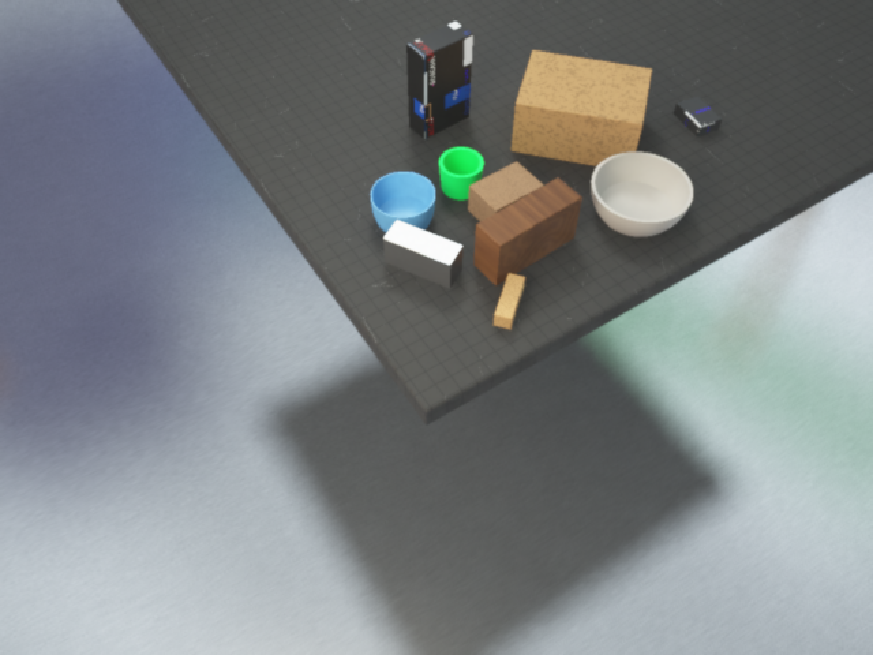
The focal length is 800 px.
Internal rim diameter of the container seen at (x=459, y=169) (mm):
46 millimeters
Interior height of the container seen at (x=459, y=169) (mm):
33 millimeters
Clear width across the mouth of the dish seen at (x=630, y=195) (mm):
112 millimeters
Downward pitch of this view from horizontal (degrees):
54 degrees
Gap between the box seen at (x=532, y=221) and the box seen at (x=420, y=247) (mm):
16 millimeters
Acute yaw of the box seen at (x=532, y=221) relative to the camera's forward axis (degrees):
52 degrees
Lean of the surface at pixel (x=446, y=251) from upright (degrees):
89 degrees
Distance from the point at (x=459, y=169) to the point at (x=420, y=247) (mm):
173 millimeters
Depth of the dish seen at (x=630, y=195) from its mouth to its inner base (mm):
35 millimeters
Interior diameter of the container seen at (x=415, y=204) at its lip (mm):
74 millimeters
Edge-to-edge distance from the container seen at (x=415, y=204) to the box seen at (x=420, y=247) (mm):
8 millimeters
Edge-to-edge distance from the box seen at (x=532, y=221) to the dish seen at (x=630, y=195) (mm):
33 millimeters
